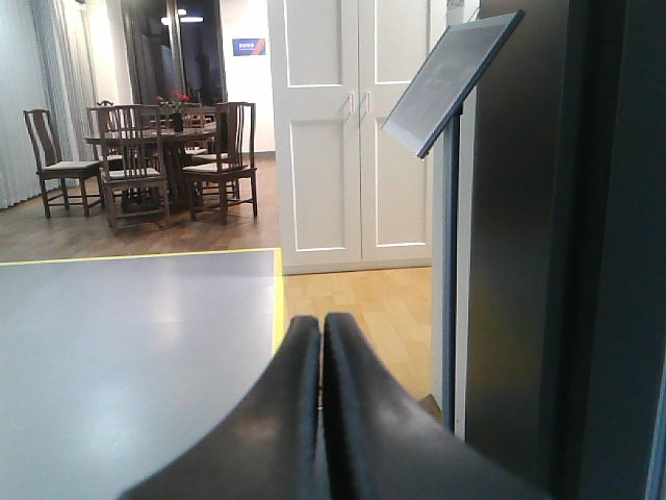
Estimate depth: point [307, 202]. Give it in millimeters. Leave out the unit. 2838
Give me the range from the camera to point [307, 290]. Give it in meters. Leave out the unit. 2.718
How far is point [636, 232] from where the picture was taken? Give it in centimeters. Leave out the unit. 31.9
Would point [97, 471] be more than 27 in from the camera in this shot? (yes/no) yes
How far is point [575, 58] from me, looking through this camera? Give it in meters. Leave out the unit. 0.301
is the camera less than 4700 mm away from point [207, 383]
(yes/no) yes
